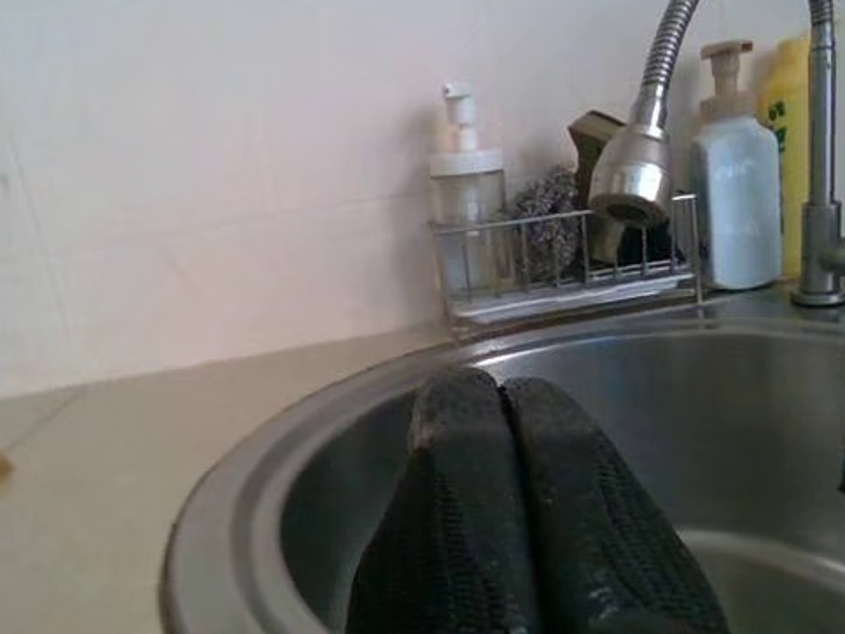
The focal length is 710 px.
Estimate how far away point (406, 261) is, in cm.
56.5
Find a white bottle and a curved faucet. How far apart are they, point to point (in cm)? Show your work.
White bottle: pixel (733, 163), depth ≈ 52.0 cm
Curved faucet: pixel (632, 186), depth ≈ 31.7 cm
Difference across the image ≈ 14.0 cm
Depth difference = 52.0 − 31.7 = 20.3 cm
Distance = √(difference across the image² + depth difference²) = √(14.0² + 20.3²) = 24.7 cm
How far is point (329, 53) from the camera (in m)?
0.52
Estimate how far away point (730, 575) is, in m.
0.47
